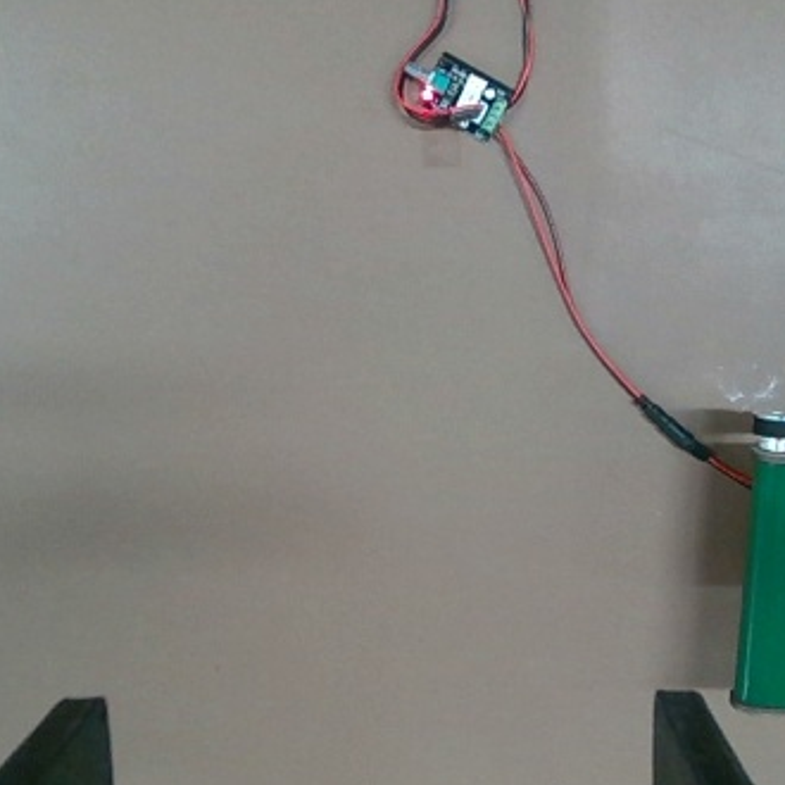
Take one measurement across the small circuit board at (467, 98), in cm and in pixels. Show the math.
Actual size: about 5.2 cm
Opposite edges: (426, 76), (503, 117)
Size in the image = sqrt((503 - 426)^2 + (117 - 76)^2) = 87 px
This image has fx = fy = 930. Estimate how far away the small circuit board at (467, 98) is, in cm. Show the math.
Distance from the camera = focal length * actual size / size in the image = 930 * 5.2 / 87 = 55.6 cm
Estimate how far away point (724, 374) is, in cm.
58.8
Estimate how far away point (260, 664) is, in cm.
60.4
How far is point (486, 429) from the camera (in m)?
0.588
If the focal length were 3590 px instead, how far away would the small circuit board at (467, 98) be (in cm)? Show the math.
Distance from the camera = focal length * actual size / size in the image = 3590 * 5.2 / 87 = 214.6 cm
